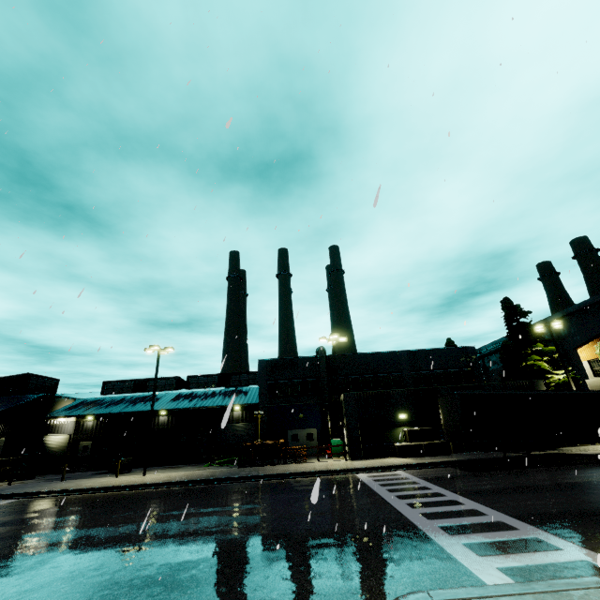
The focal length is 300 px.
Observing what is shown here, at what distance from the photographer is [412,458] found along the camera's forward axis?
21.6m

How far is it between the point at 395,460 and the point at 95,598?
64.2 ft

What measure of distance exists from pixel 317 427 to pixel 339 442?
5.09 meters

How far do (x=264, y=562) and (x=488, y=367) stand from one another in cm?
6919

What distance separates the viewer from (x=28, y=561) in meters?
8.11

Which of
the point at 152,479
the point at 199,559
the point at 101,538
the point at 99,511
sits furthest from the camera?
the point at 152,479

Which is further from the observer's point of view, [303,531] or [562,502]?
[562,502]

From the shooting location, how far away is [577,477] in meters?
13.4

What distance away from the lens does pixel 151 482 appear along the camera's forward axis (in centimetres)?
1912

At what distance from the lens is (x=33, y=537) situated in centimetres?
1017

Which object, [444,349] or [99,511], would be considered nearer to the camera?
[99,511]

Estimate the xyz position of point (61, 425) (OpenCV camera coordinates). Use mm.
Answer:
(-28656, 15032, 36031)

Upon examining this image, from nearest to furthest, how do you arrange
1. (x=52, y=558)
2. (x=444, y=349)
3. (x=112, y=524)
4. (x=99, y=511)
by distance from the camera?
(x=52, y=558)
(x=112, y=524)
(x=99, y=511)
(x=444, y=349)

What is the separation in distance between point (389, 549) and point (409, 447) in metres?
17.2

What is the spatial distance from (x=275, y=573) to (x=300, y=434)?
26174 mm

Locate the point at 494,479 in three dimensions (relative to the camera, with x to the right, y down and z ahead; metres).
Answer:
(9.20, 8.50, 14.20)

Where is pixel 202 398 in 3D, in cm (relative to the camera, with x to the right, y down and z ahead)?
(-1185, 1196, 3628)

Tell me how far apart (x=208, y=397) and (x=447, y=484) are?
2943 centimetres

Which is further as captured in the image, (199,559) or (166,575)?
(199,559)

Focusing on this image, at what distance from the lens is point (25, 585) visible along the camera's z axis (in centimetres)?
669

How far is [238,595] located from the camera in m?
5.65

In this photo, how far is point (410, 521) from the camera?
9.12m

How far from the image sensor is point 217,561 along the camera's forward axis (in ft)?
23.8
